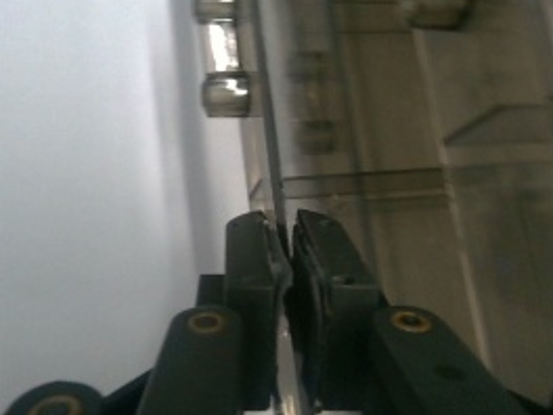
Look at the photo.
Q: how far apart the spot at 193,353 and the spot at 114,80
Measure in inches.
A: It comes to 5.1 inches.
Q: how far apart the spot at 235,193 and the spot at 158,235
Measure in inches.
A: It comes to 1.2 inches.
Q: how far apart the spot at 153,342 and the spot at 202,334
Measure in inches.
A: It comes to 3.4 inches.
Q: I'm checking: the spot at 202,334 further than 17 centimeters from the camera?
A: nope
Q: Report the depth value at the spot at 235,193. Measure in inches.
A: The spot at 235,193 sits about 6.4 inches away.
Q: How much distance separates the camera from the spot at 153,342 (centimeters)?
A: The depth is 14.5 centimeters.
